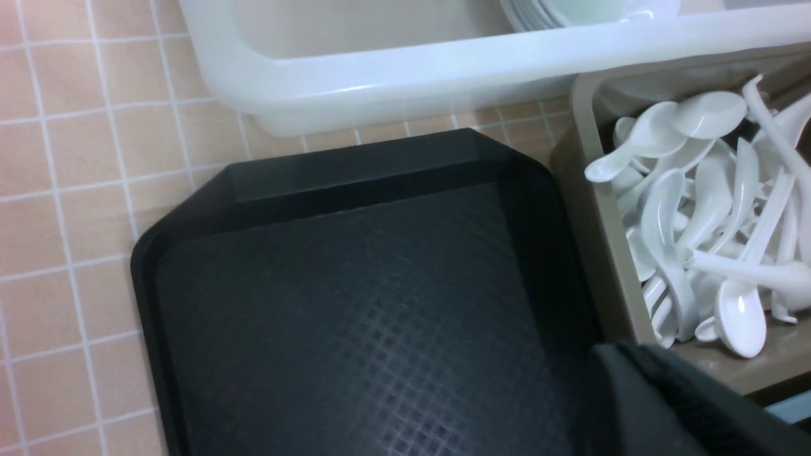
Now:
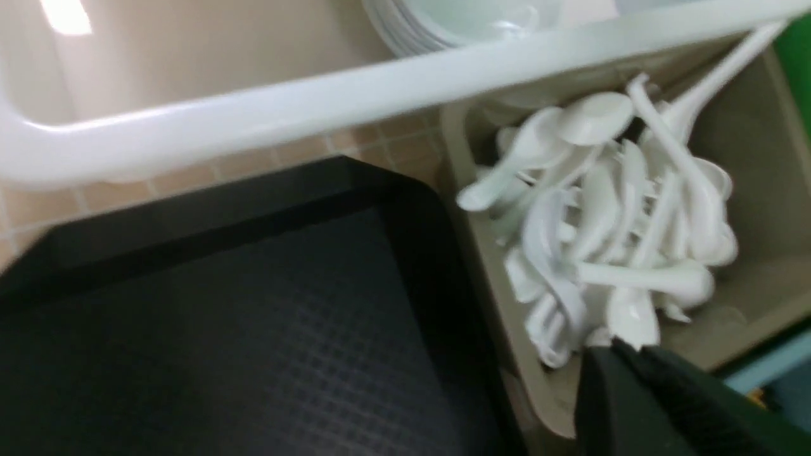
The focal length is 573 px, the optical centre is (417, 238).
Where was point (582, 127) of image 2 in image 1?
[698, 120]
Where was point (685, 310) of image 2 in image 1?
[791, 311]
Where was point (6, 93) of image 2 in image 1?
[239, 23]
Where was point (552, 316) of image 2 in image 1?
[661, 301]
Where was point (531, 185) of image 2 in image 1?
[644, 174]
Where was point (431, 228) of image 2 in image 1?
[543, 207]
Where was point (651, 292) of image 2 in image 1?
[760, 288]
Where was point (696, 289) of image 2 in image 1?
[805, 290]
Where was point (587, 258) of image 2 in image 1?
[698, 247]
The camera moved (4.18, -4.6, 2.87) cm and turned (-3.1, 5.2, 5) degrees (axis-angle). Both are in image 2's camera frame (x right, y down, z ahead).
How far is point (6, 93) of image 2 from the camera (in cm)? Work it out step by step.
Match in image 1: (239, 23)
Lens distortion: small
Corrected for the turn = (239, 23) rotated by (3.1, -5.2, -5) degrees = (155, -2)
Parallax in x = 155 - 6 = 149 px
Pixels from centre = 155 - 417 = -262 px
Depth = (focal length * move right - pixels from centre * move ahead) / parallax = (573 * 4.18 - (-262) * 2.87) / 149 = (2395.14 - (-751.94)) / 149 = 3147.08 / 149 = 21.1 cm
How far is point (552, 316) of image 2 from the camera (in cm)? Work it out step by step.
Match in image 1: (661, 301)
Lens distortion: small
Corrected for the turn = (661, 301) rotated by (3.1, -5.2, -5) degrees = (604, 250)
Parallax in y = 250 - 316 = -66 px
Pixels from centre = 250 - 238 = 12 px
Depth = (focal length * move down - pixels from centre * move ahead) / parallax = (573 * (-4.6) - 12 * 2.87) / (-66) = (-2635.8 - 34.44) / (-66) = -2670.24 / (-66) = 40.5 cm
